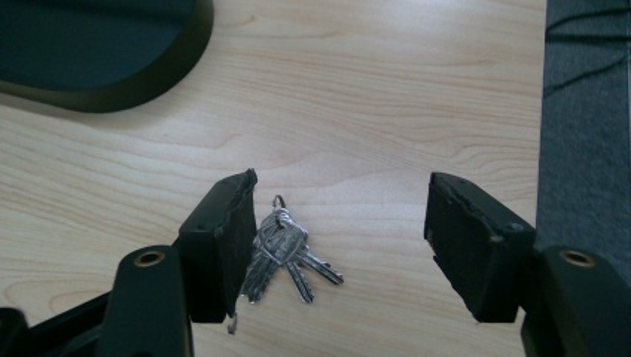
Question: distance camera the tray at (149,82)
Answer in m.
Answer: Roughly 0.212 meters.

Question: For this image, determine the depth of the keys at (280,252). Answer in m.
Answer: Roughly 0.192 meters from the viewpoint.

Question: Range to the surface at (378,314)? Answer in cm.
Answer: It's 18.4 centimeters away.

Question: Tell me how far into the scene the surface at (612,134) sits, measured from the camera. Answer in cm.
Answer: The surface at (612,134) sits about 86.9 centimeters away.

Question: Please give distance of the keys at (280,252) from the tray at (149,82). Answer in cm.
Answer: I get 14.0 centimeters.

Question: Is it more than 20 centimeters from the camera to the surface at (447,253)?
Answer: no

